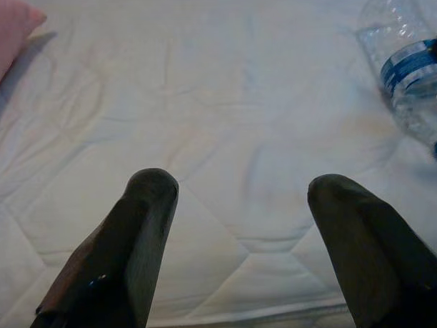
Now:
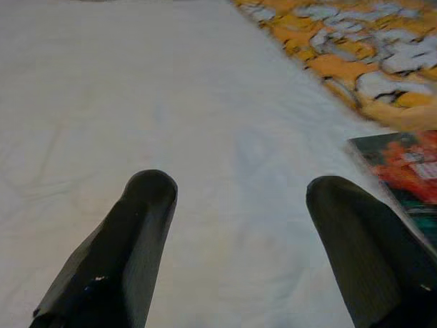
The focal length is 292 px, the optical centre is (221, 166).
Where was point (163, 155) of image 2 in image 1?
[269, 54]
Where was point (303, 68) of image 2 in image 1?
out of view
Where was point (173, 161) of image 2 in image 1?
[279, 58]
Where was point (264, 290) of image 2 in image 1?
[372, 152]
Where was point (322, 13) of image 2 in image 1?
out of view
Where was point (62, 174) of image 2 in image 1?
[189, 74]
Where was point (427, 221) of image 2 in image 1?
out of view
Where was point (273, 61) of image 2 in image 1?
out of view
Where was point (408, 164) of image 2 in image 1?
out of view
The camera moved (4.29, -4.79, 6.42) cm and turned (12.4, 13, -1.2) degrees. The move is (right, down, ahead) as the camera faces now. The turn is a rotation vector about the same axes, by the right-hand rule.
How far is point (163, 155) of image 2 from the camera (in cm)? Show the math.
Same point in image 1: (269, 54)
Lens distortion: small
Corrected for the turn = (269, 54) rotated by (-12.4, -13, 1.2) degrees = (203, 123)
Disparity in x = 203 − 163 = 40 px
Pixels from centre = 203 − 221 = -18 px
Depth = (focal length × move right − pixels from centre × move ahead) / disparity = (292 × 4.29 − (-18) × 6.42) / 40 = (1252.68 − (-115.56)) / 40 = 1368.24 / 40 = 34.2 cm
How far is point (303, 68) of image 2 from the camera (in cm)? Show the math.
Same point in image 1: out of view, so can't triangulate
Depth ≈ 55.7 cm
